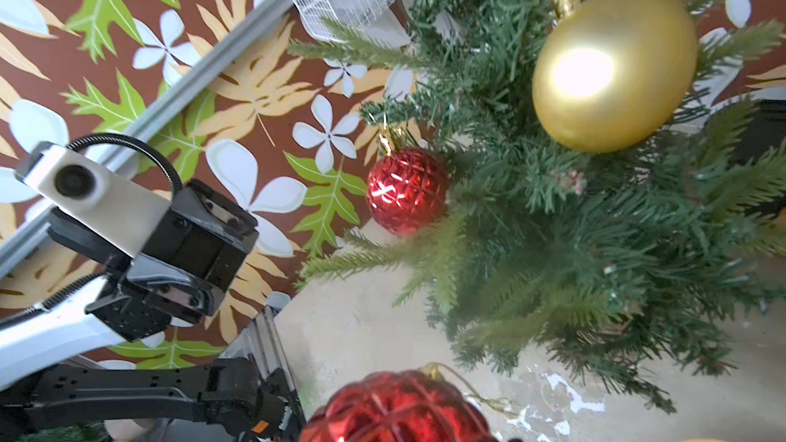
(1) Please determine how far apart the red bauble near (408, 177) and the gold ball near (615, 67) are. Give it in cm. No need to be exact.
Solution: 11 cm
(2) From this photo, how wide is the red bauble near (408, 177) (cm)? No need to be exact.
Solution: 5 cm
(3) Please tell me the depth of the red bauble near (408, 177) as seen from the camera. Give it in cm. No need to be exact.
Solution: 21 cm
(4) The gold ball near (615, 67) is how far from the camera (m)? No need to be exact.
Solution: 0.13 m
